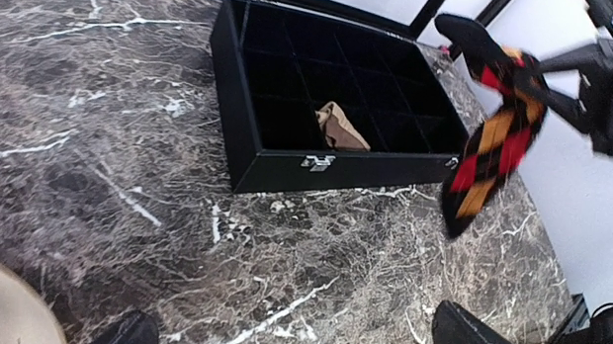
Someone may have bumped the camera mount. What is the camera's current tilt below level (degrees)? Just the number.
49
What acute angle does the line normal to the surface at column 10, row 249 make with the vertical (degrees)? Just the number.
0
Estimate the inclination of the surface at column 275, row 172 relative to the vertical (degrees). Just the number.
1
